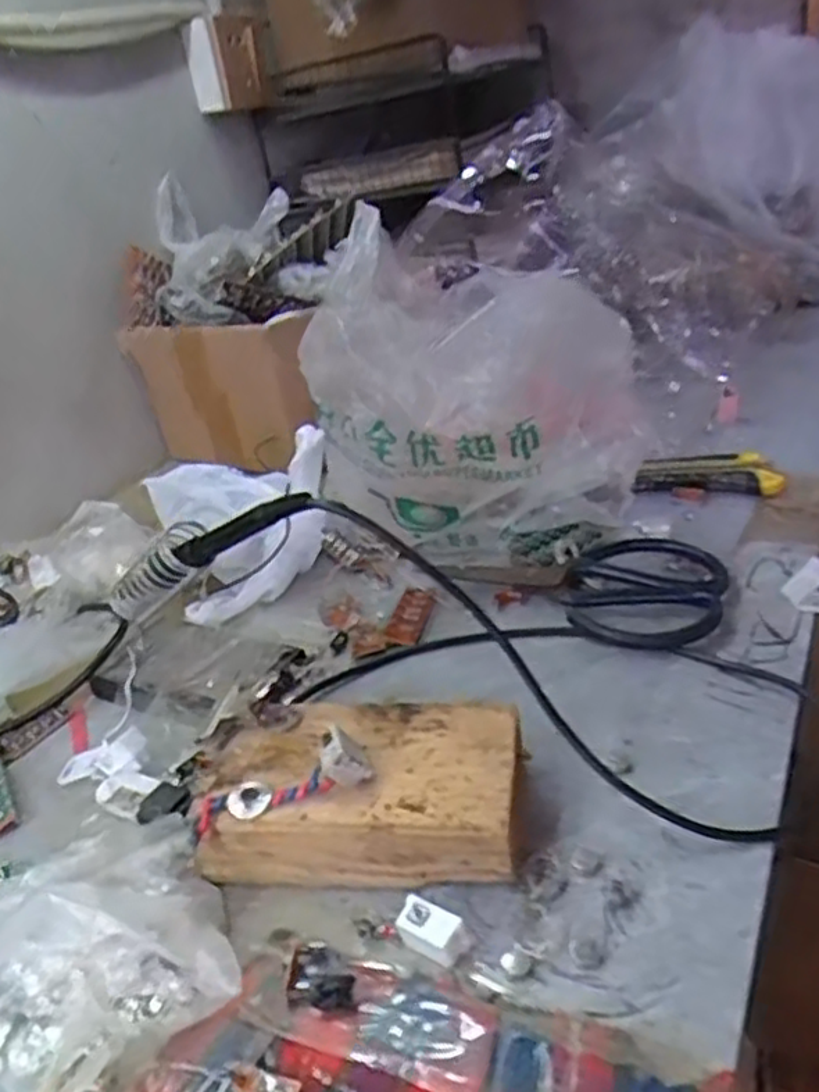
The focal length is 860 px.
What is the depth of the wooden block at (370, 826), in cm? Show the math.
Endpoints: (205, 789), (515, 793)
Physical size ~ 14.6 cm
Apparent size = sqrt((515 - 205)**2 + (793 - 789)**2) = 310 px
Depth = focal length * physical size / apparent size = 860 * 14.6 / 310 = 40.5 cm
